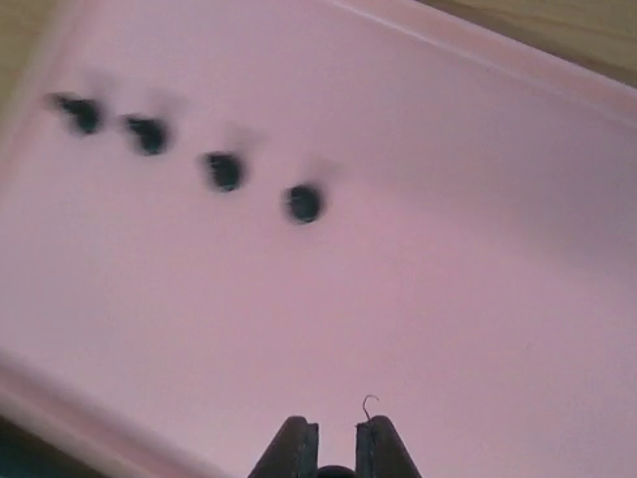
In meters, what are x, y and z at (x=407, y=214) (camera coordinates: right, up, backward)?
(0.036, 0.010, -0.210)

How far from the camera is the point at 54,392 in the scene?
0.218m

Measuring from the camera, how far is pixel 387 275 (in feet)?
0.680

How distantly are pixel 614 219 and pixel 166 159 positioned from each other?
7.41 inches

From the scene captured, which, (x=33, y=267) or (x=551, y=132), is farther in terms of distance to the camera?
(x=33, y=267)

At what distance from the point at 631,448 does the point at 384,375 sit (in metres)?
0.097

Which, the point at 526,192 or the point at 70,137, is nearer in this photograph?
the point at 526,192

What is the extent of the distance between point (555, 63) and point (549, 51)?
0.053 feet

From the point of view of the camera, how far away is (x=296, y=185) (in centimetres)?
21.7

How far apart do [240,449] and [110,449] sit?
0.184 feet

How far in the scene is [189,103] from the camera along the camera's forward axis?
229 millimetres

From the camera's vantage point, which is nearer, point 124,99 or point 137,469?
point 137,469

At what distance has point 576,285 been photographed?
0.197 meters

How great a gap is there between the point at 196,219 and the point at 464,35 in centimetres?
13.5

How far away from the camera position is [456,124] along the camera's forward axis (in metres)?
0.212

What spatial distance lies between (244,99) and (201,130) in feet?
0.076

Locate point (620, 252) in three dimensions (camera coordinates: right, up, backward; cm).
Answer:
(11.9, -0.5, -19.7)

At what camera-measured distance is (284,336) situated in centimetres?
20.9

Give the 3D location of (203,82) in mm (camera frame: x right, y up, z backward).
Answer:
(-50, 69, -229)

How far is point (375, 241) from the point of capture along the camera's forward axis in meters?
0.210

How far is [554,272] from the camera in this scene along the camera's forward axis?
199 mm
